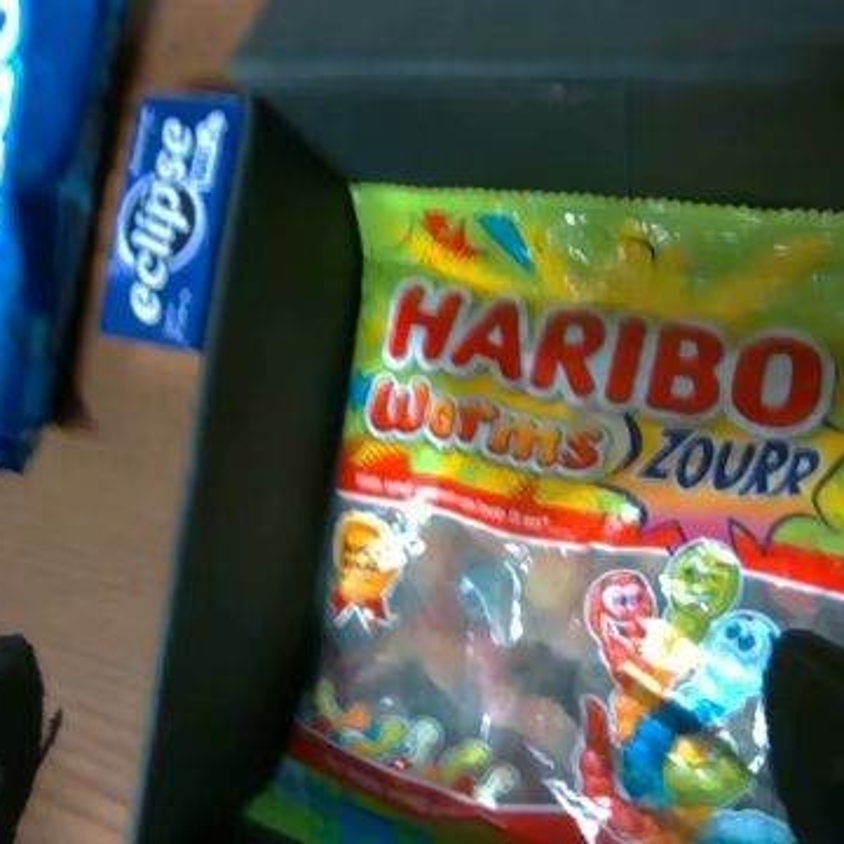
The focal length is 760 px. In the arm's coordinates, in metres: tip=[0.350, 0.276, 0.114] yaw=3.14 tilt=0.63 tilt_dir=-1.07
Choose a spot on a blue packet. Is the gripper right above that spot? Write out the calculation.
Blue packet: at (1, 186)
Spot straight below the gripper: (525, 603)
Gap right in the picture ~ -0.154 m
Gap up in the picture ~ 0.120 m
Picture right, in the arm's axes = (cos(yaw), sin(yaw)) = (cos(3.14), sin(3.14)) = (-1.000, 0.002)
Picture up, in the arm's axes = (-sin(yaw), cos(yaw)) = (-0.002, -1.000)
Move = gap right * picture right + gap up * picture up = -0.154 * (-1.000, 0.002) + 0.120 * (-0.002, -1.000) = (0.154, -0.120) m
Target = tip + move = (0.350, 0.276) + (0.154, -0.120) = (0.504, 0.156) m
Length of the move = sqrt(0.154**2 + (-0.120)**2) = 0.195 m
Lined up (within 0.02 m)? 0.195 >= 0.02, so no
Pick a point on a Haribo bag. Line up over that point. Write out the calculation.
Haribo bag: at (641, 366)
Spot straight below the gripper: (525, 603)
Gap right in the picture ~ 0.029 m
Gap up in the picture ~ 0.058 m
Picture right, in the arm's axes = (cos(yaw), sin(yaw)) = (cos(3.14), sin(3.14)) = (-1.000, 0.002)
Picture up, in the arm's axes = (-sin(yaw), cos(yaw)) = (-0.002, -1.000)
Move = gap right * picture right + gap up * picture up = 0.029 * (-1.000, 0.002) + 0.058 * (-0.002, -1.000) = (-0.029, -0.058) m
Target = tip + move = (0.350, 0.276) + (-0.029, -0.058) = (0.321, 0.218) m
Length of the move = sqrt((-0.029)**2 + (-0.058)**2) = 0.065 m
Lined up before moving (within 0.02 m)? 0.065 >= 0.02, so no
